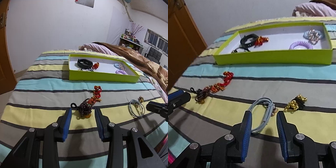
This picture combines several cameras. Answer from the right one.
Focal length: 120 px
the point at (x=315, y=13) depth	49.1 cm.
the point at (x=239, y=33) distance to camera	38.3 cm.
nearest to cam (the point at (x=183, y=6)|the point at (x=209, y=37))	The point at (x=183, y=6).
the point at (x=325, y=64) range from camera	18.6 cm.
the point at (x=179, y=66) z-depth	121.4 cm.
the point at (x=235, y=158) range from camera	6.5 cm.
